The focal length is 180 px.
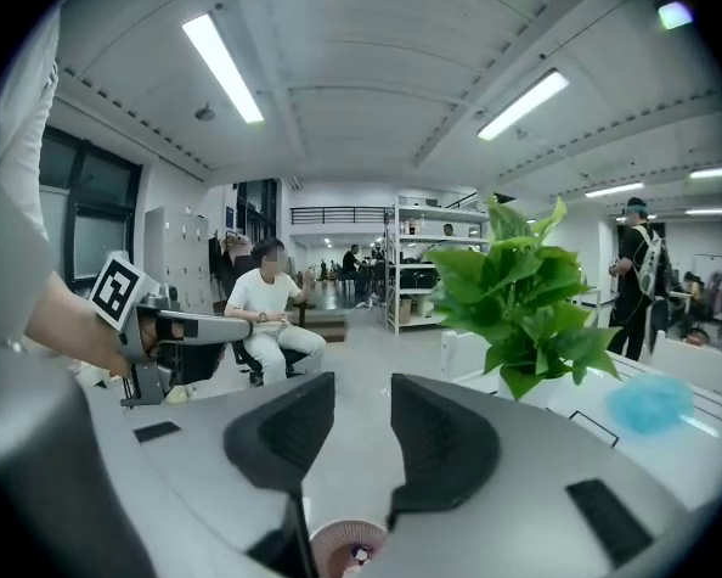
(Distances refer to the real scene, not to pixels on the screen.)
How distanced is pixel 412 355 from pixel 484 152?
10.979ft

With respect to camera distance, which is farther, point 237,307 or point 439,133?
point 439,133

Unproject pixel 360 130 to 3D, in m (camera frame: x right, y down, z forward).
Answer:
(-0.020, -2.211, 2.085)

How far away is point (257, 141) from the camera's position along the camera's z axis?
2.04 m

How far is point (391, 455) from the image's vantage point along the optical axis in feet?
2.65

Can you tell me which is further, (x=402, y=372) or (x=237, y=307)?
(x=402, y=372)

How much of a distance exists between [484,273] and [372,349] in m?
2.17

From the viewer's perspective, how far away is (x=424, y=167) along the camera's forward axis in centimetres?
287.8

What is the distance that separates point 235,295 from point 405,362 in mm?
1701

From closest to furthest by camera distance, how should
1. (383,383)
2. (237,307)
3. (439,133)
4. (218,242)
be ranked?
1. (237,307)
2. (383,383)
3. (439,133)
4. (218,242)

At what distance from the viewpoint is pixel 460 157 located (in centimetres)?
251.7

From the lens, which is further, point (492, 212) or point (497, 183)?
point (497, 183)

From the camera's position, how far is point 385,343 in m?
2.35

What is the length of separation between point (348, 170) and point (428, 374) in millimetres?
3276

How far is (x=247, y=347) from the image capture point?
1.10m

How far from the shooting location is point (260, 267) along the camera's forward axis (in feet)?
3.88

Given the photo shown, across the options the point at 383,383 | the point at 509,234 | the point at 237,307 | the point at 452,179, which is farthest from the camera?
the point at 452,179

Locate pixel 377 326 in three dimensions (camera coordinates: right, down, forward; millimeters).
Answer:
(277, 640, 3057)

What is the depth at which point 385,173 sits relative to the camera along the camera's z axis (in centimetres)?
295.4

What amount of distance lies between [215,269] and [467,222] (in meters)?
4.54

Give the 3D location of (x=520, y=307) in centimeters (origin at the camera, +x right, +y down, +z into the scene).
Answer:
(18.0, 2.1, 16.7)

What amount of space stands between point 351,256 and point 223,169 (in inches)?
131.10

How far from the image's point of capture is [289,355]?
3.966 feet
